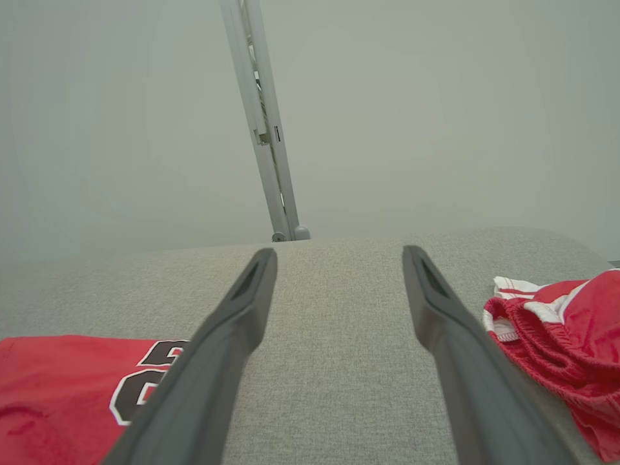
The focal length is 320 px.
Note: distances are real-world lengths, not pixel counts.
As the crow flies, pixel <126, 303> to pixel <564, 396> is 44.8 centimeters.
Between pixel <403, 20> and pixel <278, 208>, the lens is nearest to pixel <403, 20>.
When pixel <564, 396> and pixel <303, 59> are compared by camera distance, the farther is pixel <303, 59>.
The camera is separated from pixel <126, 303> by 40.7 centimeters.
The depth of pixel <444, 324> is 7.5 centimeters.
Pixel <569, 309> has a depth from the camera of 24.2 centimeters.
